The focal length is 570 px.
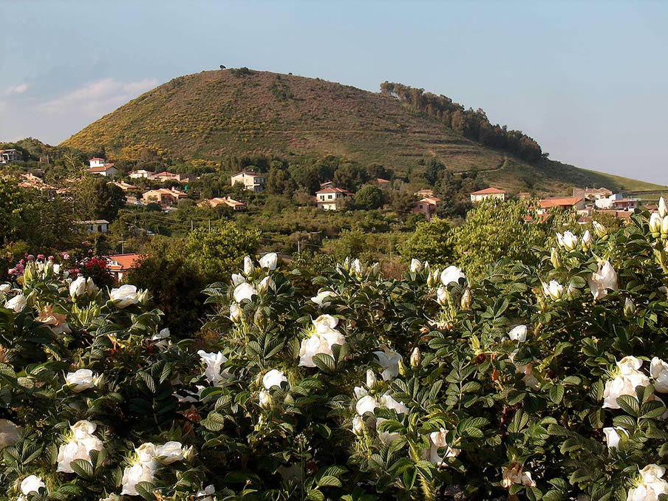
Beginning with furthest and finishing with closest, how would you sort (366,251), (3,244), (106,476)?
(366,251) → (3,244) → (106,476)

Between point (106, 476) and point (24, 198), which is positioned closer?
point (106, 476)

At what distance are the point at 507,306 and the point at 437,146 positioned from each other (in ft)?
241

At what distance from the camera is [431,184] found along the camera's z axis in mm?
57225

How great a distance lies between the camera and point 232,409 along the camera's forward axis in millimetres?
1620

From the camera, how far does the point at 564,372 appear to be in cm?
190

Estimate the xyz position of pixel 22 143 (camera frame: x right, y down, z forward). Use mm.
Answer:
(-29131, -9990, 52918)

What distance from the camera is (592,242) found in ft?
7.60

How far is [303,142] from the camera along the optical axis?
68622 millimetres

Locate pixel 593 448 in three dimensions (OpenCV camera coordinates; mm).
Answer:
(722, 551, 1574)

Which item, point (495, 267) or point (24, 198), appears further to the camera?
point (24, 198)

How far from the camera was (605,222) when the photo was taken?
18381 millimetres

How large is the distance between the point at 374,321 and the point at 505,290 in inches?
20.0

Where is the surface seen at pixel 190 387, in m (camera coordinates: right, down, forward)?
(-0.47, 0.45, 1.84)

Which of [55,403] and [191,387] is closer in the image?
[55,403]

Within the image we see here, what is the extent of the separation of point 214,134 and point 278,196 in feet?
70.2

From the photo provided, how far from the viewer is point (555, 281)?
6.02 feet

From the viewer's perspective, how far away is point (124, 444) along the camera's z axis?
1536mm

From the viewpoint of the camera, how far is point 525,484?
1.68 metres

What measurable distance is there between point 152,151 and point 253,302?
208 feet

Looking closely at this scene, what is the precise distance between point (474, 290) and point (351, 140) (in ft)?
229

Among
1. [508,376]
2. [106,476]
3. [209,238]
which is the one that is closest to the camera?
[106,476]

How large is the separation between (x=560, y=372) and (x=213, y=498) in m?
1.17
